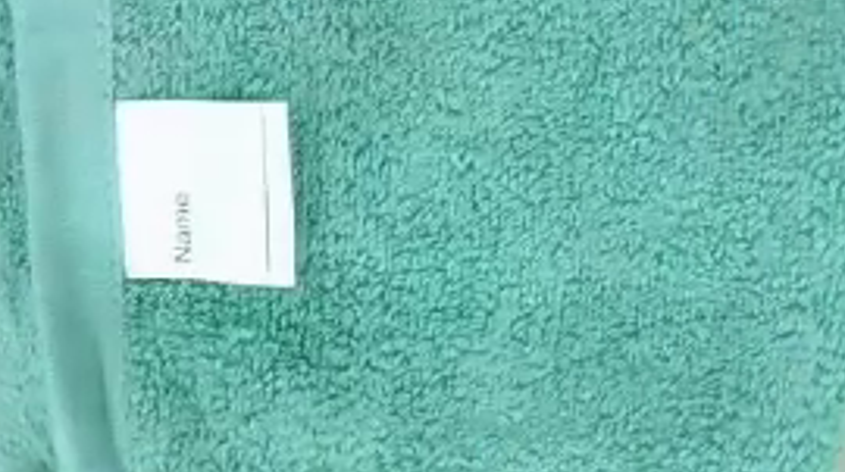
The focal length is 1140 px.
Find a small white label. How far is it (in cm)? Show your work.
Pixel: (208, 167)
Edge pixels: (204, 104), (204, 279)
Span in pixels = 279 − 104 = 175 px
Physical span ≈ 3.2 cm
Depth = focal length × physical span / span in pixels = 1140 × 3.2 / 175 = 20.8 cm
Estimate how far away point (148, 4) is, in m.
0.188
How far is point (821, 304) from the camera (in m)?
0.203
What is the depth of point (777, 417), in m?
0.211
